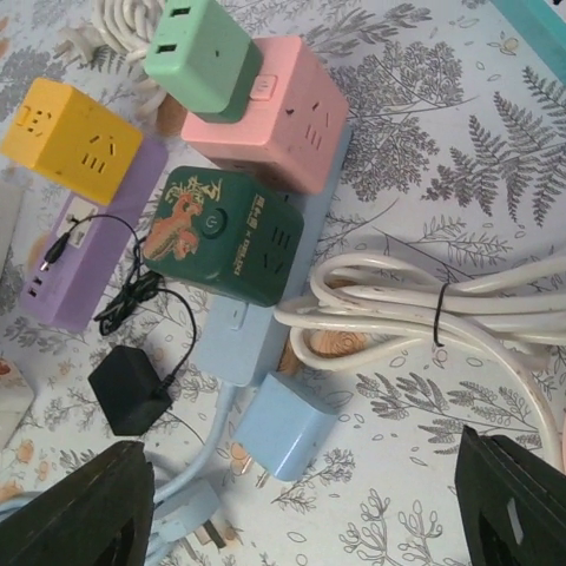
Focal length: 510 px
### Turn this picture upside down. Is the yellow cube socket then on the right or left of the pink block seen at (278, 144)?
Right.

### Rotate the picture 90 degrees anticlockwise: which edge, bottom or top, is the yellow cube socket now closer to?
Bottom.

